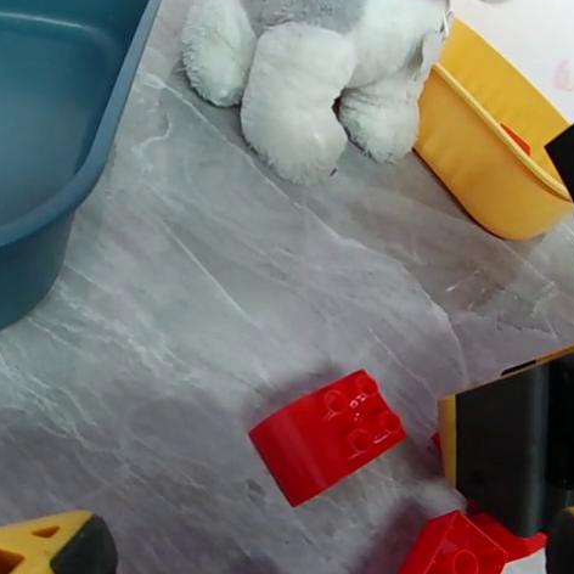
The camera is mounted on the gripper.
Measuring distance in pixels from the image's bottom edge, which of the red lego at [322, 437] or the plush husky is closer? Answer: the red lego
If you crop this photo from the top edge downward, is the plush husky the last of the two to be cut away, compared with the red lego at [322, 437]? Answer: no
